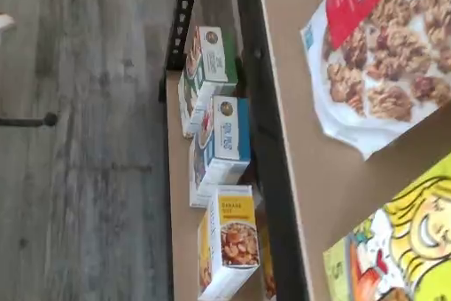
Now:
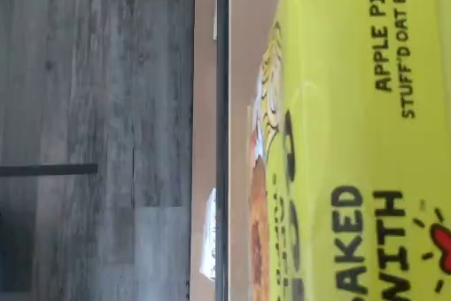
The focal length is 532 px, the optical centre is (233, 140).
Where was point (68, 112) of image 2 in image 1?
[42, 289]
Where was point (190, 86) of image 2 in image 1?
[166, 253]
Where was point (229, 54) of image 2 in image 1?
[297, 214]
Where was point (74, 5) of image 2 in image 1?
[50, 182]
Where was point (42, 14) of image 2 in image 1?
[17, 192]
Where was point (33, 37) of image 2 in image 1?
[7, 214]
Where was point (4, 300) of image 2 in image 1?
out of view
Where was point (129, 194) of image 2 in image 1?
out of view
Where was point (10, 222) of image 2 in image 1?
out of view
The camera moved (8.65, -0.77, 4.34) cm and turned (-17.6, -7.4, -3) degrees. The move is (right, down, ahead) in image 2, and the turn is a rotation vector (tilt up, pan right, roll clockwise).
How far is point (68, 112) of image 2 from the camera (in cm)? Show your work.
Match in image 1: (42, 289)
Lens distortion: small
Corrected for the turn = (42, 289) rotated by (17.6, 7.4, 3) degrees = (119, 112)
Disparity in x = 119 − 68 = 51 px
Pixels from centre = 119 − 233 = -114 px
Depth = (focal length × move right − pixels from centre × move ahead) / disparity = (532 × 8.65 − (-114) × 4.34) / 51 = (4601.8 − (-494.76)) / 51 = 5096.56 / 51 = 99.9 cm
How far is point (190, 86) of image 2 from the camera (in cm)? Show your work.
Match in image 1: (166, 253)
Lens distortion: small
Corrected for the turn = (166, 253) rotated by (17.6, 7.4, 3) degrees = (235, 86)
Disparity in x = 235 − 190 = 45 px
Pixels from centre = 235 − 233 = 2 px
Depth = (focal length × move right − pixels from centre × move ahead) / disparity = (532 × 8.65 − 2 × 4.34) / 45 = (4601.8 − 8.68) / 45 = 4593.12 / 45 = 102.1 cm
